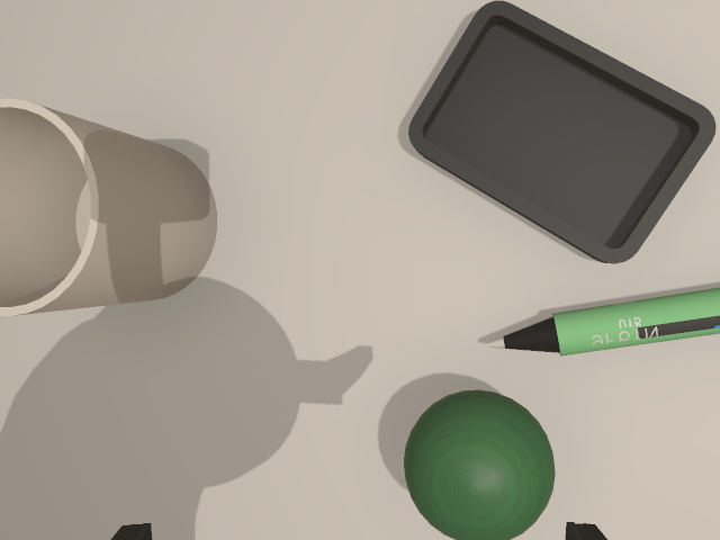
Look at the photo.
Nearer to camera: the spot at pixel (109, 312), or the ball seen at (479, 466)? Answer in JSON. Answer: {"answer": "ball seen at (479, 466)"}
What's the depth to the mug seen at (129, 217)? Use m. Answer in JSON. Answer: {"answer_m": 0.242}
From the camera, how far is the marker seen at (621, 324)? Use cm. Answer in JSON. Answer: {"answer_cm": 25.6}
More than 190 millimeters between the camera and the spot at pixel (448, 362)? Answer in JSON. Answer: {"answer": true}
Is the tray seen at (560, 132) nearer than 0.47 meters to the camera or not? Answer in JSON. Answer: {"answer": true}
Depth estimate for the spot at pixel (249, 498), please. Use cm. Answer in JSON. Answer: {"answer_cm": 31.0}
